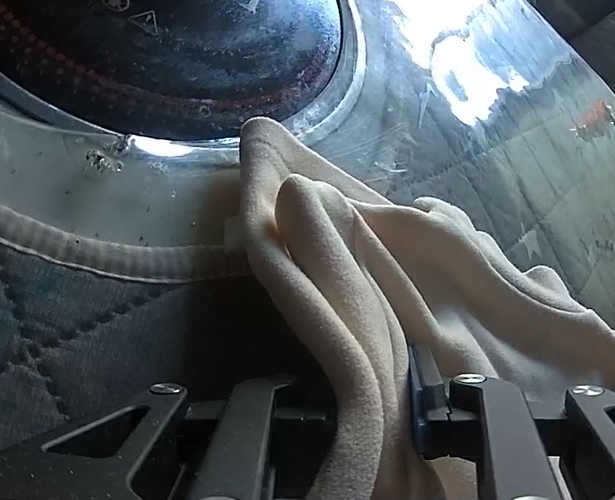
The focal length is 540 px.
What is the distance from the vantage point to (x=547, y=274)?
242 mm

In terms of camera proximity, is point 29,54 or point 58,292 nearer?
point 58,292

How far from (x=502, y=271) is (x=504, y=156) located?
0.145m

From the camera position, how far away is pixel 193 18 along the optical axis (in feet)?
0.675

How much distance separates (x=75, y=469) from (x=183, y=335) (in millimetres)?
83

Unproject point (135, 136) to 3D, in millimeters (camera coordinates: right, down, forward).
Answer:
(-57, -36, 169)

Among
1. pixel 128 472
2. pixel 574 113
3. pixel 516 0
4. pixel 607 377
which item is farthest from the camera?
pixel 516 0

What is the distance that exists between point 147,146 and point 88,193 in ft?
0.094

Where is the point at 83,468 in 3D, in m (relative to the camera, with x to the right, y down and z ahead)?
(-0.033, 0.031, 0.068)

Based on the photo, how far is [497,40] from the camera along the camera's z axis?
407mm

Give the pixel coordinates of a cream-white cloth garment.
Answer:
(373,267)

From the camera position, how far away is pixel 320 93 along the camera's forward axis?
237mm

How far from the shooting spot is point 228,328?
0.160m

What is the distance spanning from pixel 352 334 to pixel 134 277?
0.064m

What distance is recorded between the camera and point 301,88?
0.230m

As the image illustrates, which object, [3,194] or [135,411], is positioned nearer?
[135,411]

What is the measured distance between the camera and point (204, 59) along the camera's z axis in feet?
0.660

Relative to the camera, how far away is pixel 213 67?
0.665 feet
